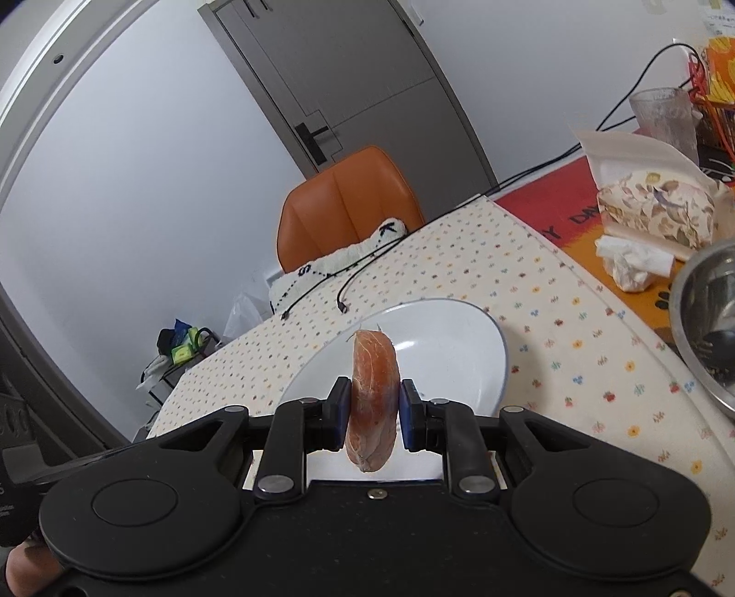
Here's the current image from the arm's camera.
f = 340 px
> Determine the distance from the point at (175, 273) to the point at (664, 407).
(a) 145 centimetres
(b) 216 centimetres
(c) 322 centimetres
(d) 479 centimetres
b
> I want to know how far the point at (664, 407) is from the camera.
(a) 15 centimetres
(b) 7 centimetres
a
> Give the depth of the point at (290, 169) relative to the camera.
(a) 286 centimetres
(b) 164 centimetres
b
